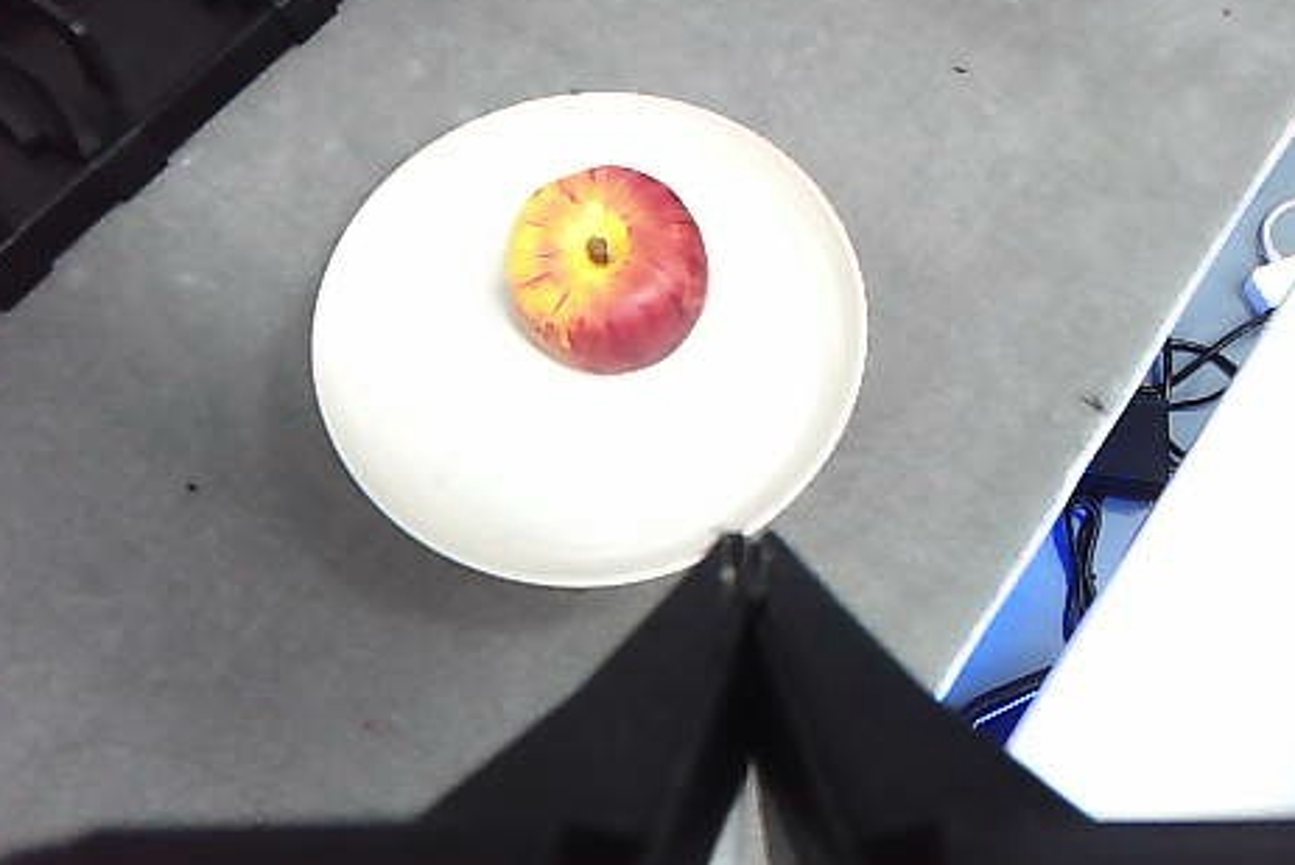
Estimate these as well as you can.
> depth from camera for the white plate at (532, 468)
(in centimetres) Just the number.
45.5
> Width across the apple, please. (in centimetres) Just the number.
7.2
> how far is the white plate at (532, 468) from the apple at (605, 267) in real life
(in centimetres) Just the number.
7.7
